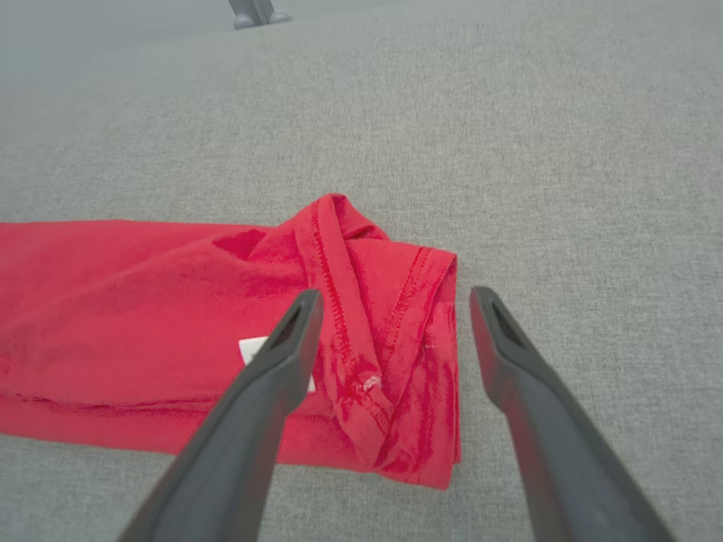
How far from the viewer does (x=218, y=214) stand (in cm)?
24.6

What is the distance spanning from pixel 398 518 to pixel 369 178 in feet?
0.608

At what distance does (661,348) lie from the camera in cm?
16.8

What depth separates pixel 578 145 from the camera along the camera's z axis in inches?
8.84

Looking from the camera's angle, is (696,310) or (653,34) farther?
(653,34)

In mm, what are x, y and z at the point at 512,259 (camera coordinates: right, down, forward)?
(83, -6, 198)

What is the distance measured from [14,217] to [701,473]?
45.2 centimetres

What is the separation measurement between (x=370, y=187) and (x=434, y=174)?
41 mm

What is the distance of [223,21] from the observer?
0.670 metres

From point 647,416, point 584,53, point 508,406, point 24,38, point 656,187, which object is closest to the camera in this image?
point 508,406

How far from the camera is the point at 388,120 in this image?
26.0 centimetres

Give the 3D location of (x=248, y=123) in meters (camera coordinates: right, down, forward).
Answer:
(-0.085, -0.112, 0.284)

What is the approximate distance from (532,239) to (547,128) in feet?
0.284

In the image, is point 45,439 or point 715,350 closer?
point 715,350

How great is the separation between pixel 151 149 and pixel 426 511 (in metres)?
0.304

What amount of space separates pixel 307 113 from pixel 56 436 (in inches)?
9.96

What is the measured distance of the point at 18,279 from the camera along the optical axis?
0.769 feet

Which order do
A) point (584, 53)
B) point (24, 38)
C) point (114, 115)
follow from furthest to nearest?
point (24, 38)
point (114, 115)
point (584, 53)

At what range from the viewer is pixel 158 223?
24.3cm

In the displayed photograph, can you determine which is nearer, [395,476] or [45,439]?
[395,476]

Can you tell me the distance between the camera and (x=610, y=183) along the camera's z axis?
209mm

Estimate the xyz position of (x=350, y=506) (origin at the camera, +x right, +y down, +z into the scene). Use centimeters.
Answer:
(-0.5, 10.8, 16.9)

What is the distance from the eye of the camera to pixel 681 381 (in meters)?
0.161
